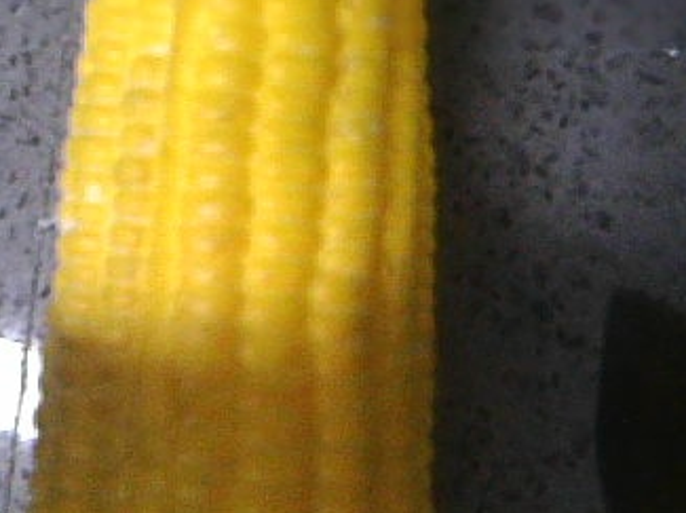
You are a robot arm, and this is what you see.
For the TCP to aim directly at the corn seen at [233, 505], the required in-plane correction is 6 mm to the left and 7 mm down.
